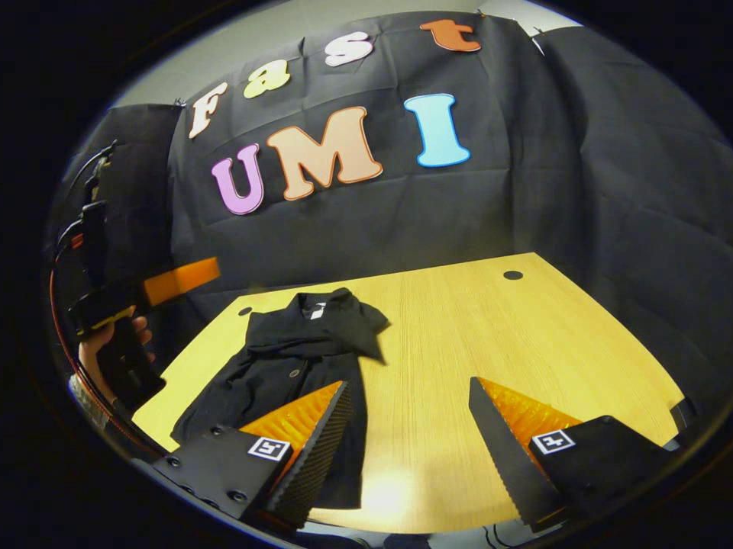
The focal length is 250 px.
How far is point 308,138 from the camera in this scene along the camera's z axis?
0.72 metres

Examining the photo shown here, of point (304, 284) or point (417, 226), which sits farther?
point (304, 284)

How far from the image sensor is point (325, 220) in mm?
839

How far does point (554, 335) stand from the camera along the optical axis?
1.063ft

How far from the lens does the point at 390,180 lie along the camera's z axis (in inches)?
28.84

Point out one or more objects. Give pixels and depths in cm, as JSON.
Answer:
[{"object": "pale wooden bench", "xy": [498, 351], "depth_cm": 34.0}, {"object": "garment", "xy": [299, 358], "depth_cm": 43.1}]

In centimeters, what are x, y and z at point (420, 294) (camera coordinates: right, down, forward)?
(13.0, 5.4, 59.5)

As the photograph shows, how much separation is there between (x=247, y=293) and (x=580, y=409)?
3.893 feet

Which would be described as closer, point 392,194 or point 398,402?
point 398,402

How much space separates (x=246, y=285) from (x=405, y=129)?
3.039ft

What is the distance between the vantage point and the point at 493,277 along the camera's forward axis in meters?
0.58

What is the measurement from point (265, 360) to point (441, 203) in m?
0.67

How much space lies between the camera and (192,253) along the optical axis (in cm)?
103.9

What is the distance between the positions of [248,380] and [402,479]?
1.087 feet

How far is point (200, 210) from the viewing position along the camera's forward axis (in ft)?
3.05

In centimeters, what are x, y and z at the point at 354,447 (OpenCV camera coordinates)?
(-2.4, 24.0, 24.0)

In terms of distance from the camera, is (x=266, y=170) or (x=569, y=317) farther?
(x=266, y=170)

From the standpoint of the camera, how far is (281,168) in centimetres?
78.8
